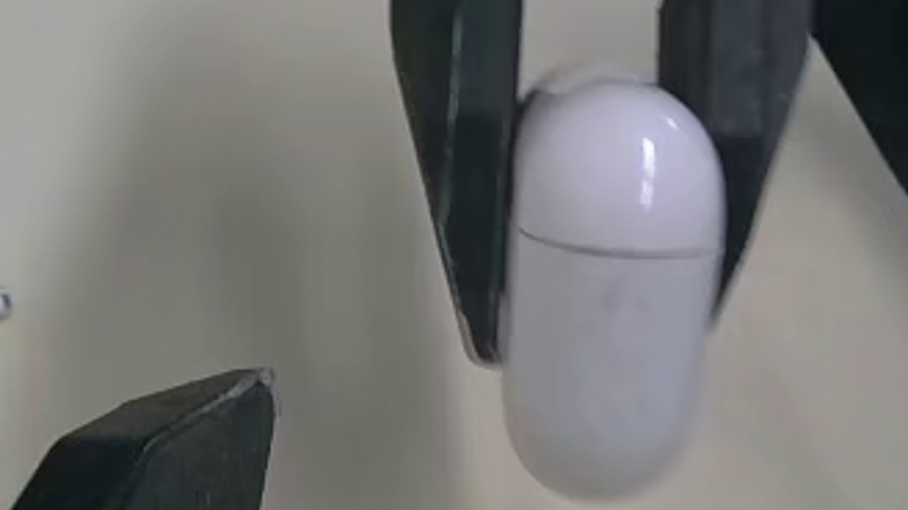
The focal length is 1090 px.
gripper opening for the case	0.7 inches.
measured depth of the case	3.7 inches.
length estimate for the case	1.6 inches.
